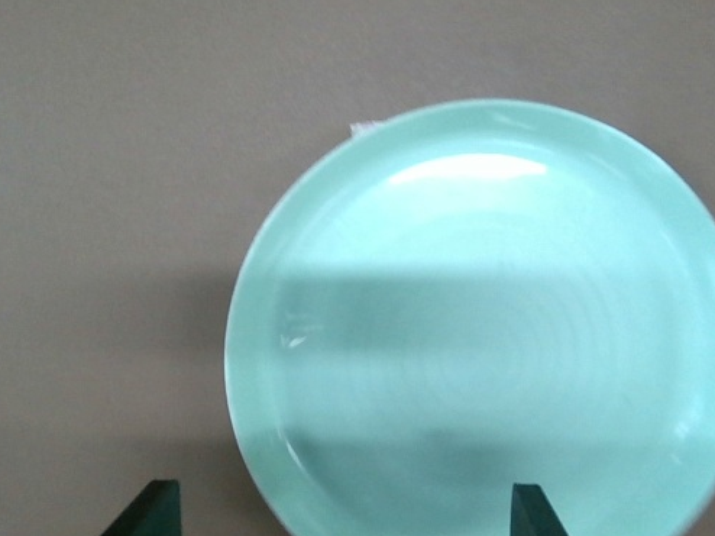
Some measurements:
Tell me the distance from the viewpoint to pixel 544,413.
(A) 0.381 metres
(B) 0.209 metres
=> (B)
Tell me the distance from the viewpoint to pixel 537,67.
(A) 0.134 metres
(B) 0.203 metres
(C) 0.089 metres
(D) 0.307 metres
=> (B)
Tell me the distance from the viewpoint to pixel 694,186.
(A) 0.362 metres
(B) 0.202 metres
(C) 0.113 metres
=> (B)
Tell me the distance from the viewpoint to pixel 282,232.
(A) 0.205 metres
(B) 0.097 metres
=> (A)
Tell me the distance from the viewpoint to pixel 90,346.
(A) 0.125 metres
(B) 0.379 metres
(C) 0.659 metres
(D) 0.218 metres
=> (D)
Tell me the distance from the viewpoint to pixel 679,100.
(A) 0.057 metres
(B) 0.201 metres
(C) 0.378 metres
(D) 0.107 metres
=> (B)
